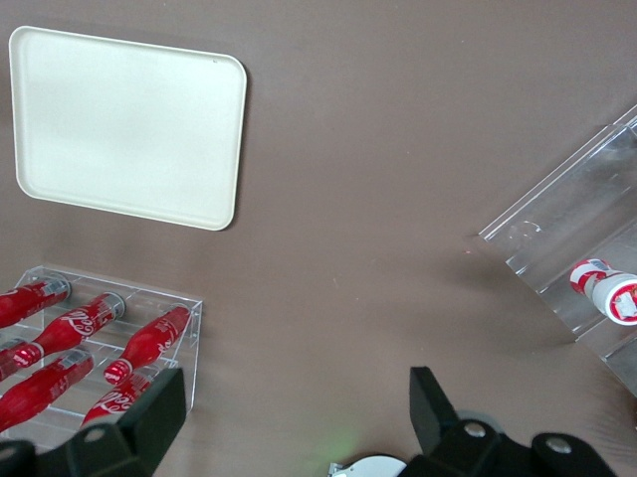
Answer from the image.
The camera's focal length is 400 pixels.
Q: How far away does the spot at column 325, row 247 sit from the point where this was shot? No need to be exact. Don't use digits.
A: Sixty-two centimetres
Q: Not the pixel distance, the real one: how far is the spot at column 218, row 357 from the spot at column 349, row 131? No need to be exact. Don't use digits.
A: Forty-three centimetres
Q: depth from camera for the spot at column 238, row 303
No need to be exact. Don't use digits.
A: Sixty-five centimetres
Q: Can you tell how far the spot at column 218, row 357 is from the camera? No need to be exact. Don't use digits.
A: Sixty-eight centimetres
